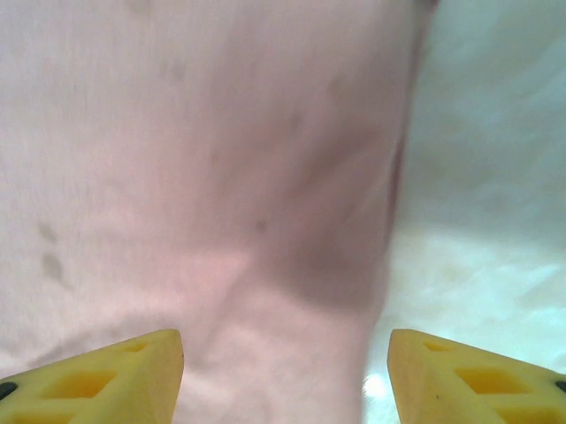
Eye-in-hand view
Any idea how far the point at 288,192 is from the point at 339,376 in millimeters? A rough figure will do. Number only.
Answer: 91
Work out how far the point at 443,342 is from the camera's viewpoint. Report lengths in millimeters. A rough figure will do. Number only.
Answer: 81
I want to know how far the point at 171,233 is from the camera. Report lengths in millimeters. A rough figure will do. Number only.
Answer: 177
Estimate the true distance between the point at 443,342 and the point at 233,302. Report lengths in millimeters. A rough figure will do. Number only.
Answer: 113
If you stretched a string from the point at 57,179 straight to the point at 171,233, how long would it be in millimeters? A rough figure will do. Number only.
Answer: 73
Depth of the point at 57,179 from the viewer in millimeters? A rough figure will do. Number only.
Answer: 187
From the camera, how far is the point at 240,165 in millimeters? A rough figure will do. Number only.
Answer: 166
